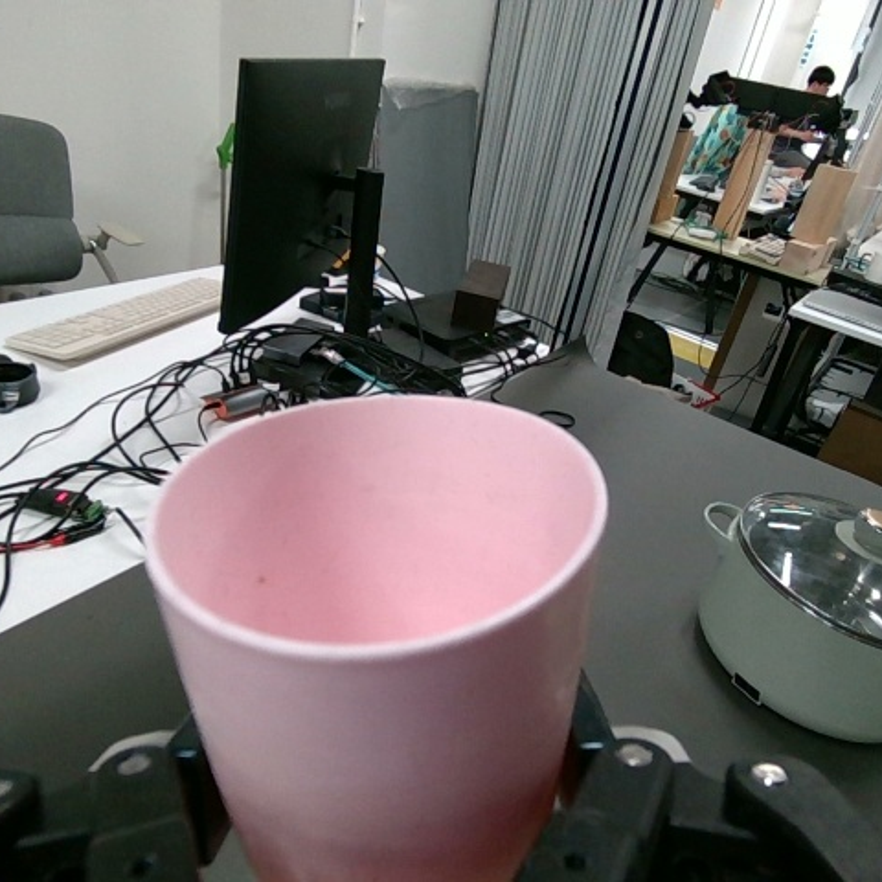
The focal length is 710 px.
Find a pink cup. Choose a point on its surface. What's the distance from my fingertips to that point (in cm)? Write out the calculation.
Where the fingertips would meet: pixel (407, 717), depth ≈ 16.4 cm
Pink cup: pixel (370, 565), depth ≈ 15.1 cm
Forward = object depth − fingertip depth = 15.1 − 16.4 = -1.3 cm
Right of the fingertips ≈ -0.7 cm
Down from the fingertips ≈ -3.8 cm
Straight-line distance = √(forward² + right² + down²) = √((-1.3)² + (-0.7)² + (-3.8)²) = 4.1 cm
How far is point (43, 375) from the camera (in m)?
1.01
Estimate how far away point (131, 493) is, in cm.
81.7
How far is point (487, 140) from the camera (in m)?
2.53
